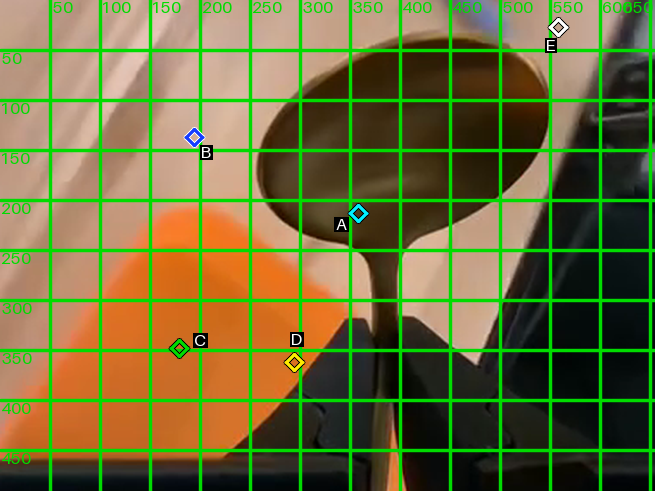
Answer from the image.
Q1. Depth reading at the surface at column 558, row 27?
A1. 33.6 cm.

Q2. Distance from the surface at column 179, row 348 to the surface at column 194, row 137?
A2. 9.2 cm.

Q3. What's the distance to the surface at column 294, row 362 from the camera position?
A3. 26.6 cm.

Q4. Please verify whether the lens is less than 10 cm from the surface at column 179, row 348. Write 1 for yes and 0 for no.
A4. 0

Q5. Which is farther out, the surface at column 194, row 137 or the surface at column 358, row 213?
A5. The surface at column 194, row 137.

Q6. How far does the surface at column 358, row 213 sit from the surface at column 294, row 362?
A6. 18.4 cm.

